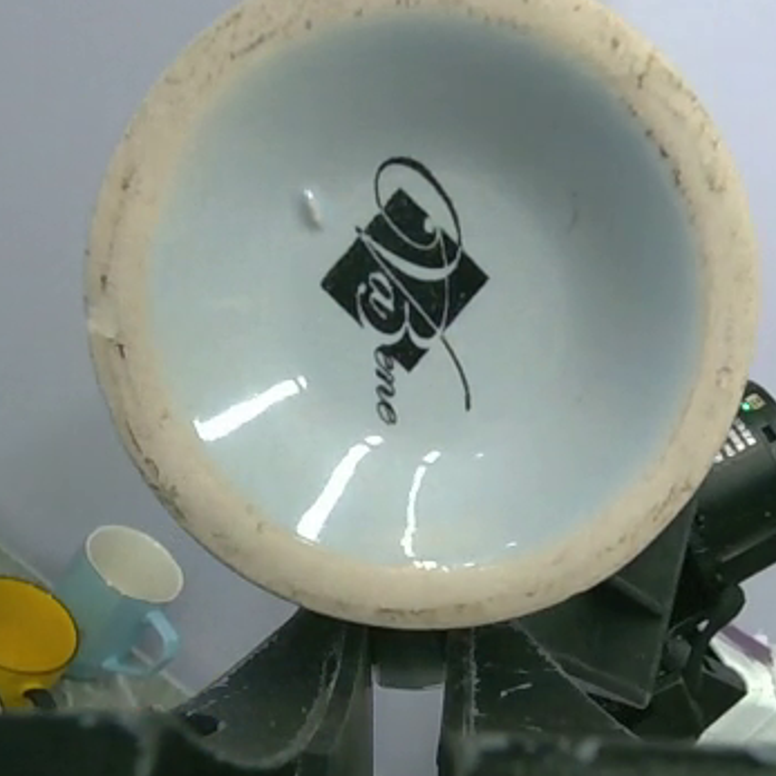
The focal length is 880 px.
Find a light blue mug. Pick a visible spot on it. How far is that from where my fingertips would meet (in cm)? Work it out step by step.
Where the fingertips would meet: pixel (425, 566), depth: about 14.9 cm
Light blue mug: pixel (117, 589), depth: about 65.3 cm
Ahead = object depth - fingertip depth = 65.3 - 14.9 = 50.4 cm
Right of the fingertips: about -25.0 cm
Down from the fingertips: about 7.8 cm
Distance = sqrt(ahead^2 + right^2 + down^2) = sqrt(50.4^2 + (-25.0)^2 + 7.8^2) = 56.8 cm
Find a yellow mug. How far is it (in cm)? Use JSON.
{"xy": [3, 625], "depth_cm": 59.8}
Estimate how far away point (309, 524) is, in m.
0.10
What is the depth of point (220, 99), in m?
0.09
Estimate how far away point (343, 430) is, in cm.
10.1
